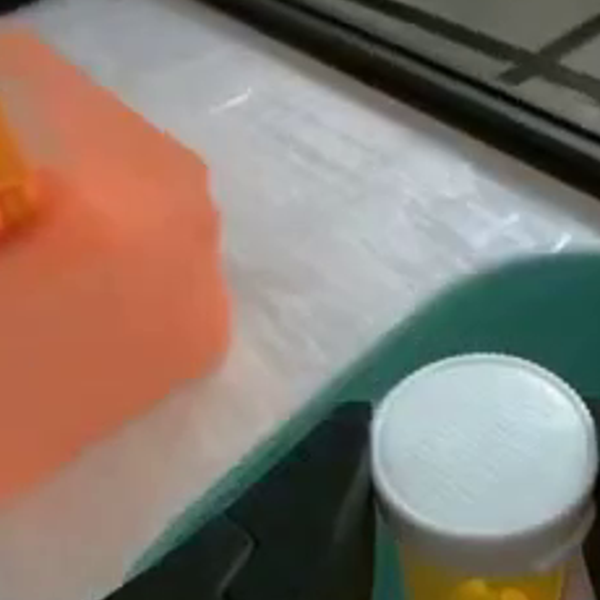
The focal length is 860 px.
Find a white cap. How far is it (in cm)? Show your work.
Position in the image: (481, 434)
Edges: (483, 356), (483, 575)
Span in the image = 575 - 356 = 219 px
Physical span ≈ 2.5 cm
Depth = focal length × physical span / span in the image = 860 × 2.5 / 219 = 9.8 cm
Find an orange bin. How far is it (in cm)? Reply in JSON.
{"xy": [11, 374], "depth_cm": 23.6}
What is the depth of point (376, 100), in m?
0.402
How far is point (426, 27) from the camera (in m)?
2.082
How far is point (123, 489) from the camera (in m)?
0.268
